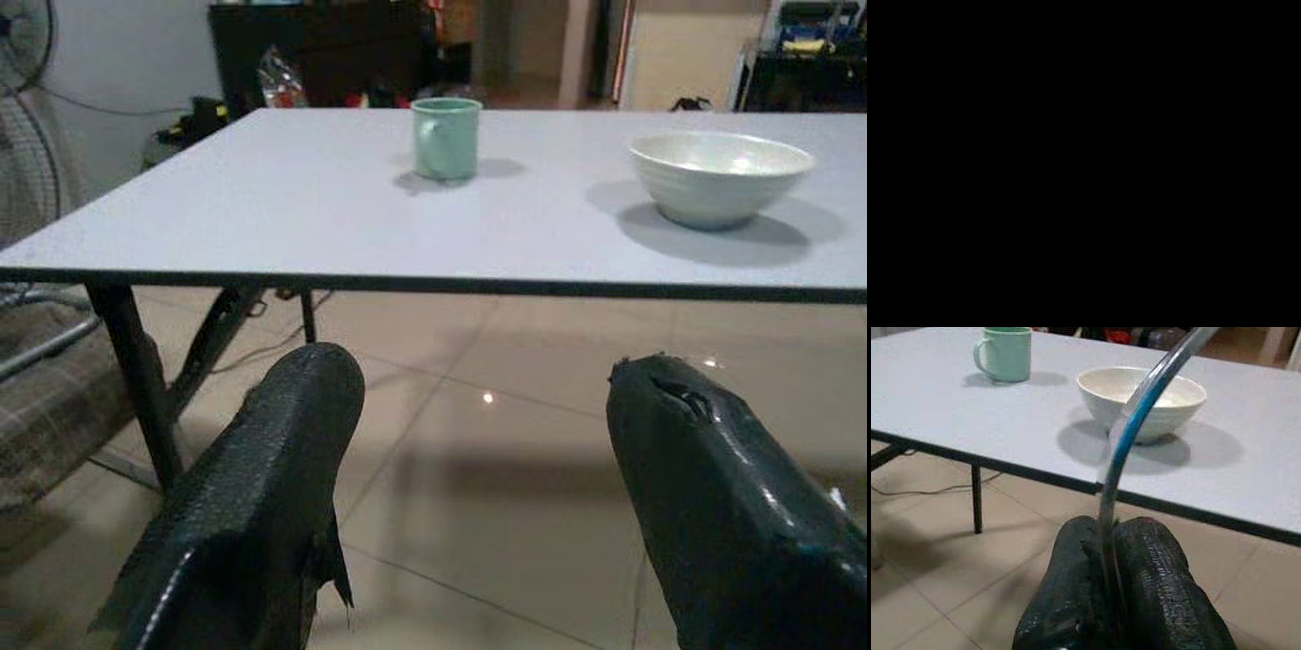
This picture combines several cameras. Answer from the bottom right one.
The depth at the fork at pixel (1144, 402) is 67 mm.
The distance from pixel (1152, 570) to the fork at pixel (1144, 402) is 29 mm.
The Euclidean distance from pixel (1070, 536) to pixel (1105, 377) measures 466 mm.
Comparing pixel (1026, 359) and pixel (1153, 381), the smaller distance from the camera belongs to pixel (1153, 381).
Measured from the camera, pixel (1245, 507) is 378 mm away.
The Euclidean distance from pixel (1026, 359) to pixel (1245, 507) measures 421 mm.
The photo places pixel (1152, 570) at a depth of 72 mm.
